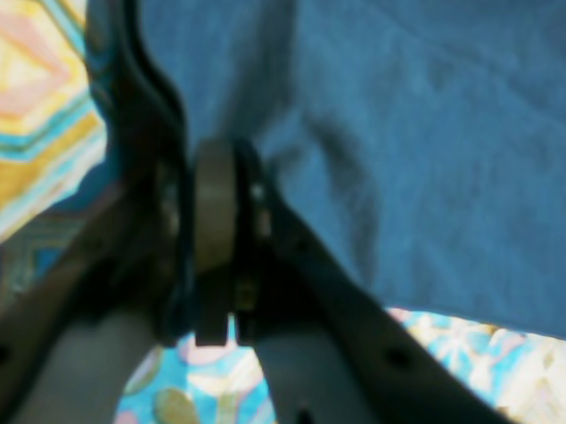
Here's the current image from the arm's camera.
[request] Distance of the spot at x=564, y=23 from the lens?
[reply] Maybe 18.8 centimeters.
[request] Taking 6 centimeters as the threshold, is the spot at x=125, y=402 beyond it from the camera? True or false?
[reply] True.
[request] What's the range from the camera to the spot at x=560, y=256?
[reply] It's about 20.8 centimeters away.
[request] which of the spot at x=39, y=173 and the spot at x=429, y=252 does the camera see from farther away
[reply] It's the spot at x=429, y=252.
[request] please estimate depth for the spot at x=17, y=95
[reply] Estimated at 9.2 centimeters.
[request] How much distance separates the camera from the spot at x=260, y=124?
[reply] The camera is 11.9 centimeters from the spot at x=260, y=124.
[request] What's the length of the vector from the spot at x=17, y=95 to the spot at x=429, y=252?
[reply] It comes to 12.8 centimeters.
[request] From the spot at x=560, y=256, how far is the spot at x=125, y=402?
[reply] That's roughly 17.5 centimeters.
